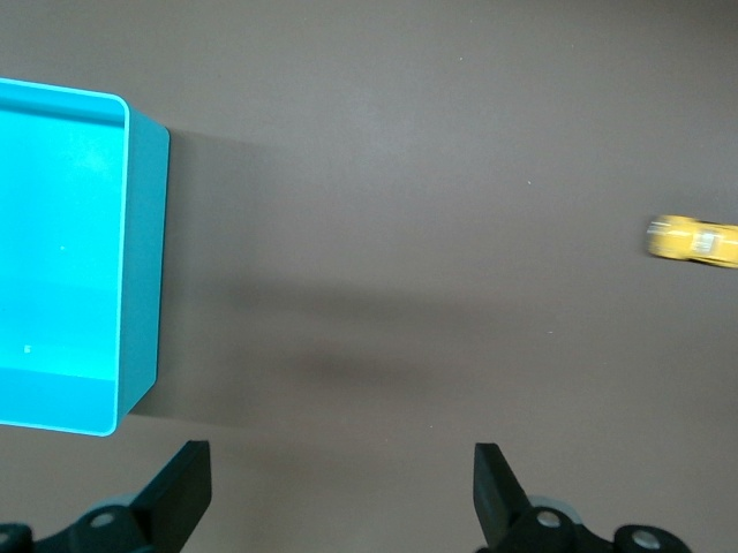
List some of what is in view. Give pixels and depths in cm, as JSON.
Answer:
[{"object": "car", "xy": [694, 242], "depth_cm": 49.1}]

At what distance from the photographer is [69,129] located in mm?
483

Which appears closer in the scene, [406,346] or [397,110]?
[397,110]

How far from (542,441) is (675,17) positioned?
19.43 inches

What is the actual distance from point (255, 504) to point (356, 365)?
0.23 metres

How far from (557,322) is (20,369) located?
0.64 m

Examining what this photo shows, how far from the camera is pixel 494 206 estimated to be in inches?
19.63

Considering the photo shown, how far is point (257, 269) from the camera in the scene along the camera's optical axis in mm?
511

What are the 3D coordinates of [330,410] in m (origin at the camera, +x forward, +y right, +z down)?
(0.542, -0.051, 0.157)

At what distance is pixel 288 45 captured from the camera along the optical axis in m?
0.47

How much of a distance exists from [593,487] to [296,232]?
48.7cm

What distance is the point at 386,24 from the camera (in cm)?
46.5

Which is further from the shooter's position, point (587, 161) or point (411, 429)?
point (411, 429)

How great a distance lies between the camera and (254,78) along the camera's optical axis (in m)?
0.47

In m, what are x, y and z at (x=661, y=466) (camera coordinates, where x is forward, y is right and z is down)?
(0.557, 0.363, 0.232)

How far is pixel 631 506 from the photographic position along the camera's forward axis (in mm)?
567

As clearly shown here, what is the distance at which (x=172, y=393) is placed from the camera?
1.767 ft

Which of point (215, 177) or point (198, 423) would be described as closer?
point (215, 177)
